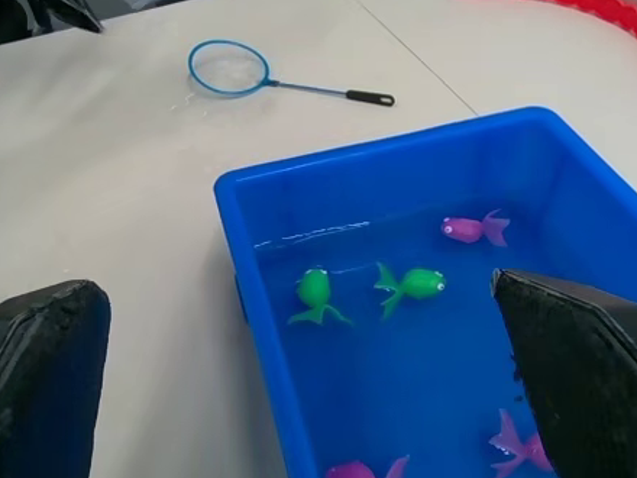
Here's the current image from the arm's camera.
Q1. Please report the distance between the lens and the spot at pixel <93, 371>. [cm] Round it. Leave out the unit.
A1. 9

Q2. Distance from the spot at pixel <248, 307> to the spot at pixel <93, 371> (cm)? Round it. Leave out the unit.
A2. 15

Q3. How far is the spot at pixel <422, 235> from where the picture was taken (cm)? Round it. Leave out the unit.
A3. 34

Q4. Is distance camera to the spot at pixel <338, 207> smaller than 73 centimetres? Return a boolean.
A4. true

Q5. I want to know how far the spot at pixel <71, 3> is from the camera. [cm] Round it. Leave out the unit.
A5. 46

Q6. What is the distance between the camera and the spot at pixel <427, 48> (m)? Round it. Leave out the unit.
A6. 0.53

